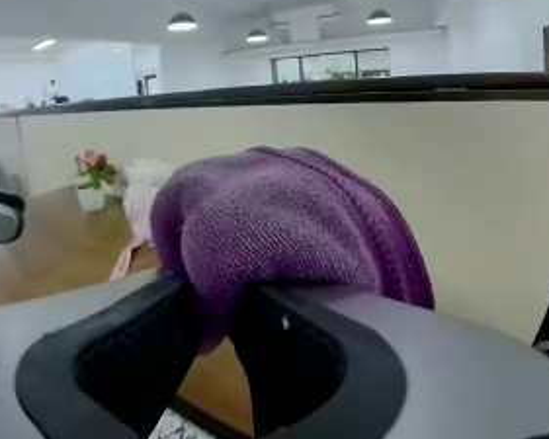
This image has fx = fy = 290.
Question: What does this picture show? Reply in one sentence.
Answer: A robot or hand-held gripper with black fingers is in front of a cream partition in an office-like room, with a purple fabric item between its fingertips and a small potted plant with pink flowers on a wooden surface to the left.

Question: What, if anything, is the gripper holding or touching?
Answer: A purple fabric item

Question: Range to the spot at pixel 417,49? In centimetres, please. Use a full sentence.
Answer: The camera sees the spot at pixel 417,49 at a depth of 467.4 centimeters.

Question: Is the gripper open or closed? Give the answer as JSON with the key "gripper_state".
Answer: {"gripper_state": "closed"}

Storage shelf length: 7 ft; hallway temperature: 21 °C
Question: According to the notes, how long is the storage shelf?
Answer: 7 ft

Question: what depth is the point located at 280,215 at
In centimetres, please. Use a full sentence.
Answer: Along the camera's viewing axis, the point located at 280,215 is 10.0 centimeters out.

